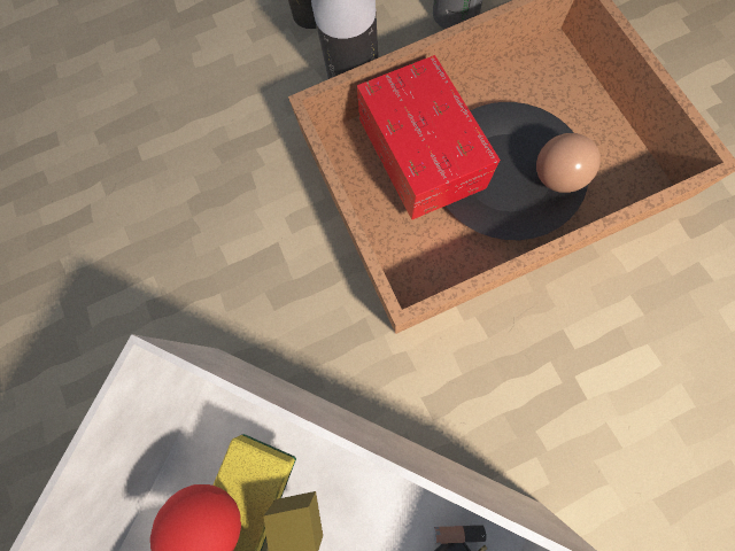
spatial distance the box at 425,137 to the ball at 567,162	6 inches
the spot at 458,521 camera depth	17 inches
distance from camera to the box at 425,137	18 inches
